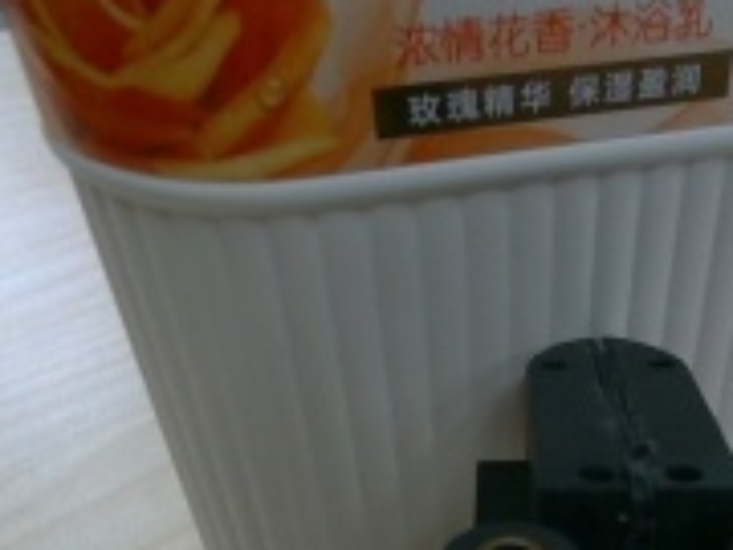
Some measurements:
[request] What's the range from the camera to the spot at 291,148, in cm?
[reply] 9.9 cm
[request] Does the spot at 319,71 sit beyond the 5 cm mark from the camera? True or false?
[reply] True
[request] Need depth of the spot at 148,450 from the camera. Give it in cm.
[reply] 24.4 cm
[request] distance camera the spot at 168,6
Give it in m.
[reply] 0.092 m
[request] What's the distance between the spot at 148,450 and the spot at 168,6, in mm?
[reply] 173 mm
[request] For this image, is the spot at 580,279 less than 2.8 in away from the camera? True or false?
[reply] False
